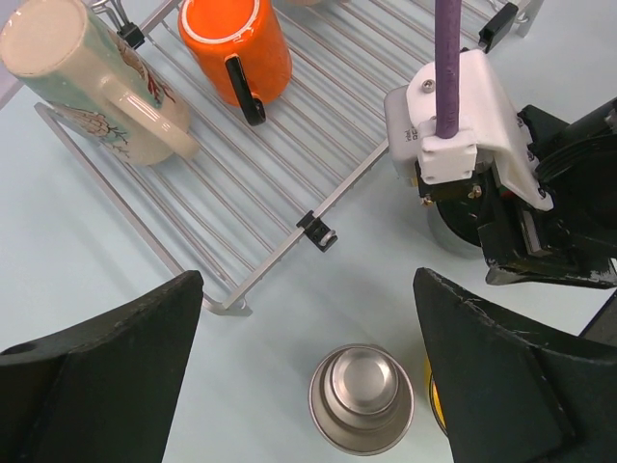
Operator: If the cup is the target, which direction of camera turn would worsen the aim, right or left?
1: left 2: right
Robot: 2
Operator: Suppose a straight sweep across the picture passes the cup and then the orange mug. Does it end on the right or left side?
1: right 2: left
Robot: 1
